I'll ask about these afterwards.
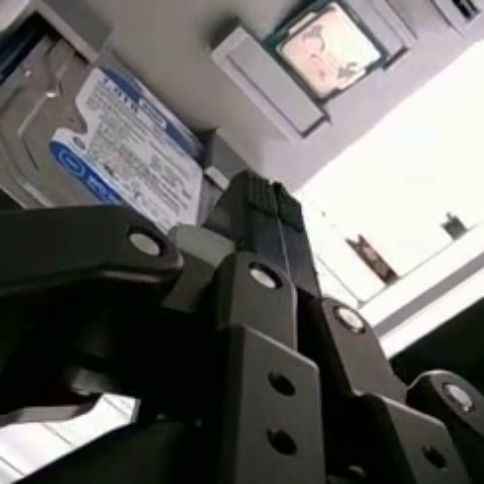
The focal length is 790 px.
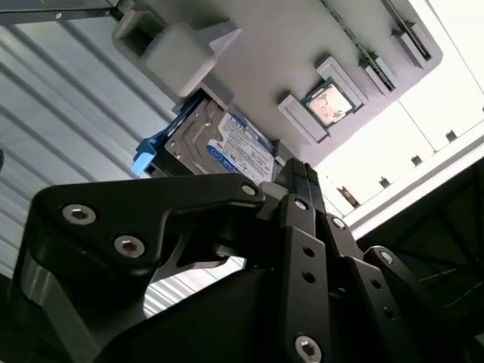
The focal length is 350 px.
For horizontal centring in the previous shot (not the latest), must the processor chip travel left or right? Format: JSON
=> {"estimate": "left"}
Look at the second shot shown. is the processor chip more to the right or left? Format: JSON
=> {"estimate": "right"}
